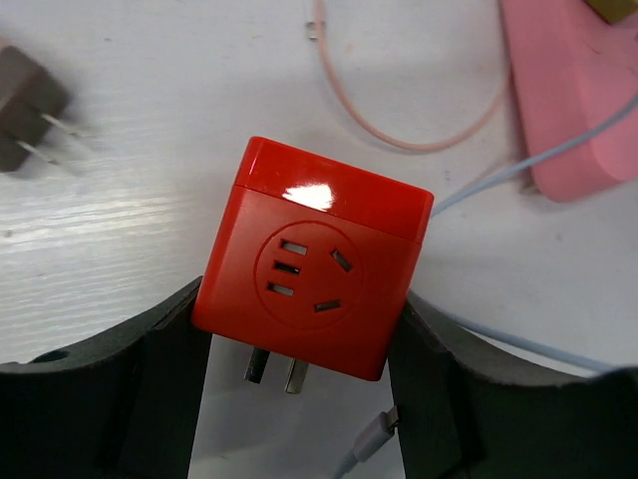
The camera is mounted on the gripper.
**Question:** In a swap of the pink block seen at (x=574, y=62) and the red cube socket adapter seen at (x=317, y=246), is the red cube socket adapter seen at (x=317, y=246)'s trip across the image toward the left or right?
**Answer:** Right

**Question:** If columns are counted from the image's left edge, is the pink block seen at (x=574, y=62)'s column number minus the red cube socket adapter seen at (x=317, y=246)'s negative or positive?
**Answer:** Positive

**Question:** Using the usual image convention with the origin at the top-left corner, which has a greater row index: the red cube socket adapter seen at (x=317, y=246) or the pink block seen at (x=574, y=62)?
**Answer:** The red cube socket adapter

